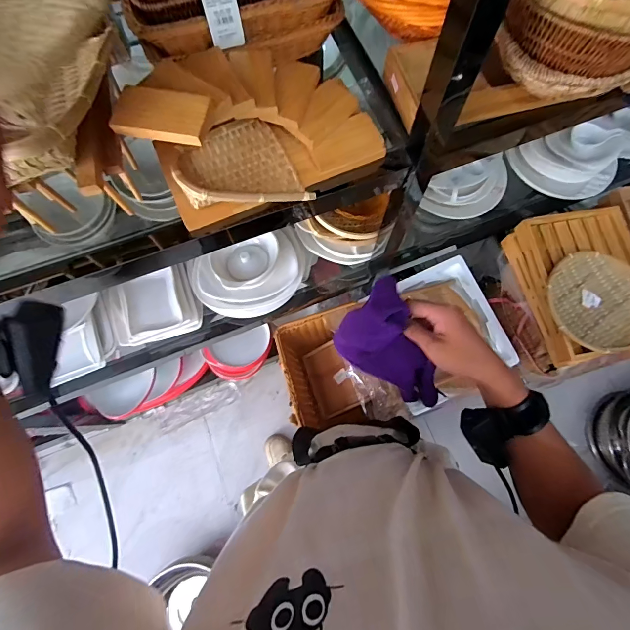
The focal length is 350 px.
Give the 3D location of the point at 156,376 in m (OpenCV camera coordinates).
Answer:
(-0.532, 0.205, 1.241)

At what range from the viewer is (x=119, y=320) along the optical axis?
34.82 inches

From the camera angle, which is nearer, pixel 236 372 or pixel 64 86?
pixel 64 86

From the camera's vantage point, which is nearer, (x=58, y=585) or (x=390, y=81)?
(x=58, y=585)

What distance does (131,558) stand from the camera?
1212 millimetres

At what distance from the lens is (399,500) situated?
1.008ft

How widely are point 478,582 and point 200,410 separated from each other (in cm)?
135.5

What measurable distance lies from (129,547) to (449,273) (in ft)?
4.425

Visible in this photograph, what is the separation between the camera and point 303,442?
1.666ft

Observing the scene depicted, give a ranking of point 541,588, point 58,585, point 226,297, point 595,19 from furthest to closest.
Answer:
point 226,297 → point 595,19 → point 58,585 → point 541,588

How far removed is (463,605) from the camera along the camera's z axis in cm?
20.2

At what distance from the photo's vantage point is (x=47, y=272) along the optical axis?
1.670 feet

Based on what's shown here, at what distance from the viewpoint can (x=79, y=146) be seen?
379 mm

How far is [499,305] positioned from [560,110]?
575mm

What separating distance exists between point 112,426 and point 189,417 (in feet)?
0.984

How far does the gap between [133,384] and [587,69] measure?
1333 mm

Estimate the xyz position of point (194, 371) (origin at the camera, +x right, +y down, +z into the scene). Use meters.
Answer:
(-0.434, 0.202, 1.325)

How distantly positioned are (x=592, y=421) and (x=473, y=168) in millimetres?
1041

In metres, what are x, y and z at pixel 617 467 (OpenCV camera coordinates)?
(1.013, 0.506, 1.138)

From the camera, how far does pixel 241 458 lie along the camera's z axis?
56.32 inches

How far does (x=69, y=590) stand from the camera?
25.2 centimetres

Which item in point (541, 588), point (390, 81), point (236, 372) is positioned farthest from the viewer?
point (236, 372)

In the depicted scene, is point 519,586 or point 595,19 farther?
point 595,19
